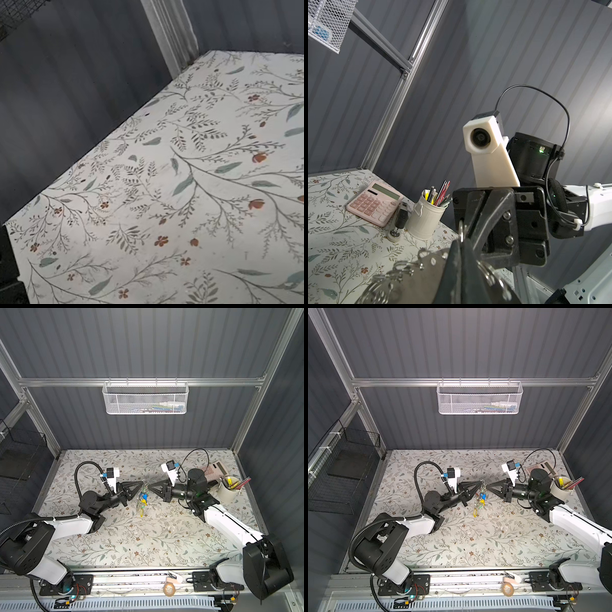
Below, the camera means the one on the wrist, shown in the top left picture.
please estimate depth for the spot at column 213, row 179 544 mm.
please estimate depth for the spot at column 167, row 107 733 mm.
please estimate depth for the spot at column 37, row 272 530 mm.
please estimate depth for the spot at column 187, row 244 474 mm.
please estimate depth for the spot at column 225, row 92 696 mm.
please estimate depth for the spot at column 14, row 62 687 mm.
